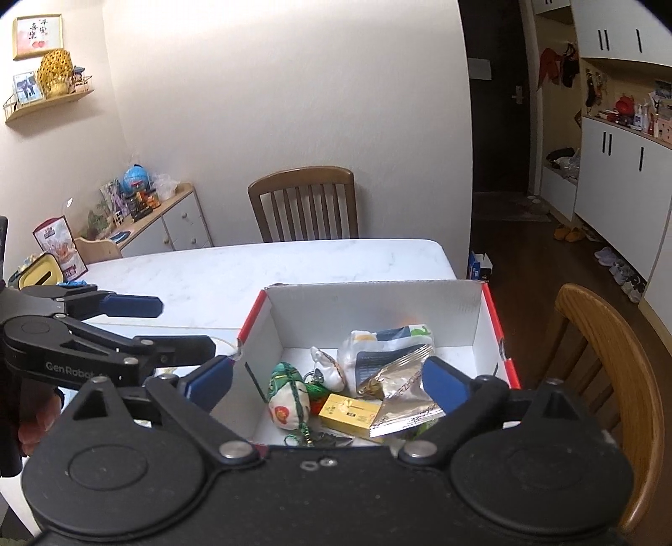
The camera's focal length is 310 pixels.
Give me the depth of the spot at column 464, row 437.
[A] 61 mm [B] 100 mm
A
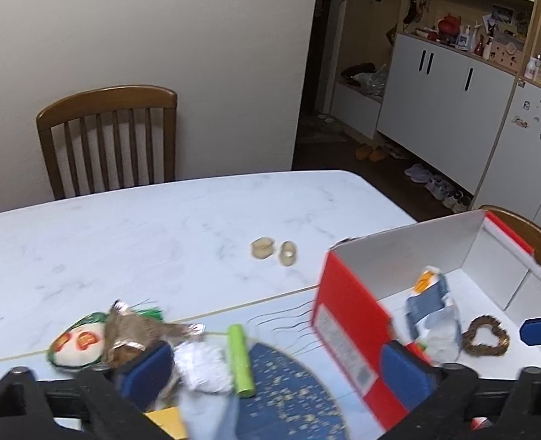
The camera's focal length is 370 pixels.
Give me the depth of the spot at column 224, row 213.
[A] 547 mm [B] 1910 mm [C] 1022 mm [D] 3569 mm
A
